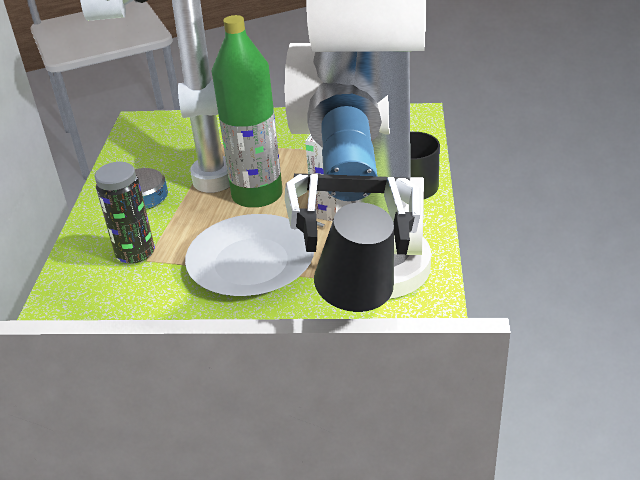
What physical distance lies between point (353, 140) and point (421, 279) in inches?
14.51

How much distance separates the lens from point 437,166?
4.398 feet

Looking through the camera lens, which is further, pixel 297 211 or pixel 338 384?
pixel 338 384

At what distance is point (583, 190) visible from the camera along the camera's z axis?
9.078 feet

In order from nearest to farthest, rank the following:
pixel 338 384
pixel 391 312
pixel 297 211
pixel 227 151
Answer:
pixel 297 211, pixel 338 384, pixel 391 312, pixel 227 151

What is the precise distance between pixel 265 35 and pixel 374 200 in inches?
118.17

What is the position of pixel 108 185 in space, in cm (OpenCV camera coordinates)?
(-30.3, -7.8, 117.9)

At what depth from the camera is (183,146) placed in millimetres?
1542

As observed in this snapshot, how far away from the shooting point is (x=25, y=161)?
1.63m

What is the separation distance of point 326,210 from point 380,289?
0.55 meters

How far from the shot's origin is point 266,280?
1215 millimetres

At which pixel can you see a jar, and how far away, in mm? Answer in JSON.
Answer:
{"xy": [124, 212], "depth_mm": 1207}

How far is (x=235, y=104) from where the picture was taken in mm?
1251

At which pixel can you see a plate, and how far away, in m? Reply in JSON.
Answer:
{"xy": [247, 255], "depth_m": 1.264}

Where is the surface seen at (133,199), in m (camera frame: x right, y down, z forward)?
(-0.273, -0.059, 1.205)

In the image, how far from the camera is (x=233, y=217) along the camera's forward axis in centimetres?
131.6

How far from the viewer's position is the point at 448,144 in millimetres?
3048

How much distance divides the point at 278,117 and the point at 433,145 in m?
0.37

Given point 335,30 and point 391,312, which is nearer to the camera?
point 335,30
